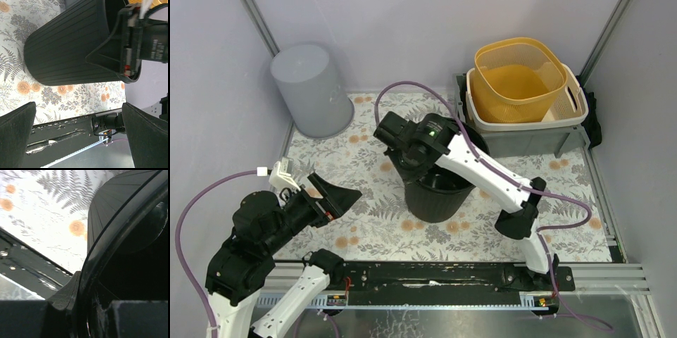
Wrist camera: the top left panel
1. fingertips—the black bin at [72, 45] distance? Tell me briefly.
The black bin at [72, 45] is located 18.8 cm from the end effector's fingertips.
